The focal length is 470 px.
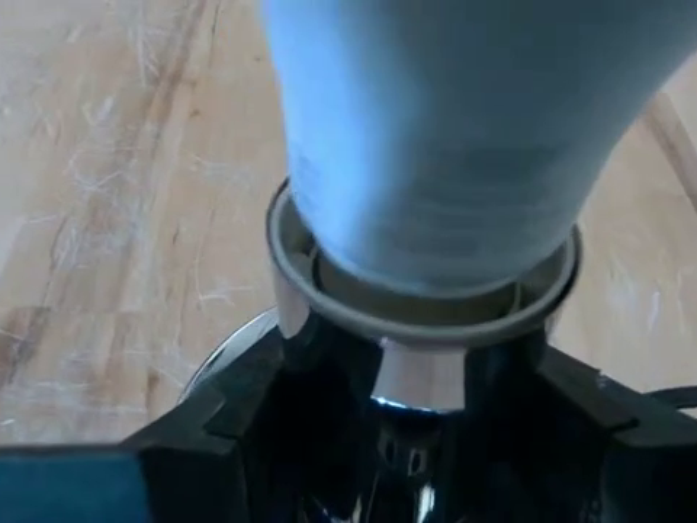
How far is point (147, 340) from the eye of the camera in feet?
0.450

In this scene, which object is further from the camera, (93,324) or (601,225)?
(601,225)

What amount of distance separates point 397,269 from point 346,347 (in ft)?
0.044

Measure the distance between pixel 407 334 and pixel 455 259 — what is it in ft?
0.038

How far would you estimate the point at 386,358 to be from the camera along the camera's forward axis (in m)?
0.065

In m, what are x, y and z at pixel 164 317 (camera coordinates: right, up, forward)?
(-0.055, -0.017, 0.141)

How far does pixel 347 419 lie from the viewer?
0.073 m

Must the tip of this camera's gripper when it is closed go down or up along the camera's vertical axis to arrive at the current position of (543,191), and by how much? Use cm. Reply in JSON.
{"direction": "up", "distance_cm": 2.7}

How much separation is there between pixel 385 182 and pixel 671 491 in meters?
0.045

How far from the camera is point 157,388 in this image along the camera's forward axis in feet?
0.427

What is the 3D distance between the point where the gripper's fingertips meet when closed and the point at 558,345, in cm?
7.0

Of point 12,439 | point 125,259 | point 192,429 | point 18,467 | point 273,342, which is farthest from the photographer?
point 125,259

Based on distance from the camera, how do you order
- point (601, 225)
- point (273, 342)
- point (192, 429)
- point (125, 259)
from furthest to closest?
point (601, 225), point (125, 259), point (273, 342), point (192, 429)

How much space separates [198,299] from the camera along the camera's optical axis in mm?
145

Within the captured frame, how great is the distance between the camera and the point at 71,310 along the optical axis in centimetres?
13.9

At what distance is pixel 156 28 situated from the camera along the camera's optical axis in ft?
0.693

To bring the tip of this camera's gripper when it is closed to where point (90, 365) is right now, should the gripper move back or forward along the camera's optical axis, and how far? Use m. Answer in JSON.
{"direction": "forward", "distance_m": 0.022}

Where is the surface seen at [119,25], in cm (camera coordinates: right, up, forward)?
(-10.1, 10.5, 21.0)

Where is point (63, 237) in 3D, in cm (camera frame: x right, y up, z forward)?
(-9.1, 0.8, 15.2)

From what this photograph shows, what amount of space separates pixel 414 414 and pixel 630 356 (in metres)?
0.115

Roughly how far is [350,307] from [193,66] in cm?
17.5

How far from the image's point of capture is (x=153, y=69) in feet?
0.647

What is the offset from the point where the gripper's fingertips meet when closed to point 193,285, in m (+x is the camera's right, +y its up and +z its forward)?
(-0.058, 0.012, 0.038)

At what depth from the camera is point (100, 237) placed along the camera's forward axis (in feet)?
0.502

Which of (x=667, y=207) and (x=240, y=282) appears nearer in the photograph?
(x=240, y=282)

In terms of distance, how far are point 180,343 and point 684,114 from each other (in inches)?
9.39

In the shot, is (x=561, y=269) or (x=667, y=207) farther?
(x=667, y=207)
